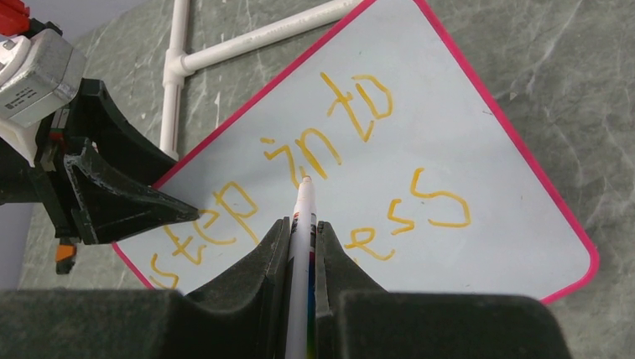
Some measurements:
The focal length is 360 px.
Query: Estimate the camera's range to point x=598, y=184.
Result: The distance between the lens and point x=598, y=184 is 322 mm.
Query: Point x=574, y=221 and point x=67, y=147: which one is nearer to the camera?
Result: For point x=574, y=221 versus point x=67, y=147, closer to the camera is point x=67, y=147.
Query: depth from camera for point x=252, y=238
Result: Point x=252, y=238 has a depth from the camera of 325 mm.
Query: Depth to point x=342, y=31, please.
Result: Point x=342, y=31 has a depth from the camera of 269 mm.
Query: From this vantage point, how far off is point x=461, y=40?
Result: Along the camera's viewing axis, point x=461, y=40 is 414 mm out.
Query: Need depth of point x=573, y=219 from the camera.
Result: The camera's distance to point x=573, y=219 comes out to 275 mm.
